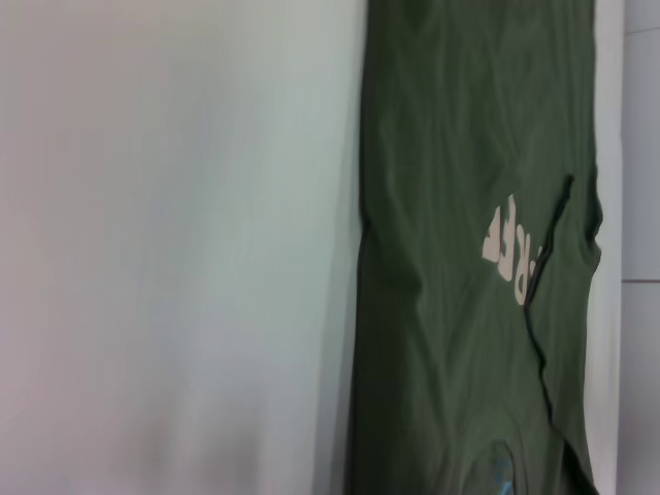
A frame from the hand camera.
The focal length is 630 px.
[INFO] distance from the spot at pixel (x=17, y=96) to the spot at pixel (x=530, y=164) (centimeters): 36.1
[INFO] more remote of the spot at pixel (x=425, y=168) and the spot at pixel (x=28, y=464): spot at pixel (x=425, y=168)
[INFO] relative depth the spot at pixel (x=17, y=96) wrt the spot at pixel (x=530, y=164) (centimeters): -30.6
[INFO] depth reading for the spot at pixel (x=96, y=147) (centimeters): 12.3
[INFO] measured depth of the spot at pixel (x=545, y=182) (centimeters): 45.2
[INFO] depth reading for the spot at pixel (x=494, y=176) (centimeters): 33.3
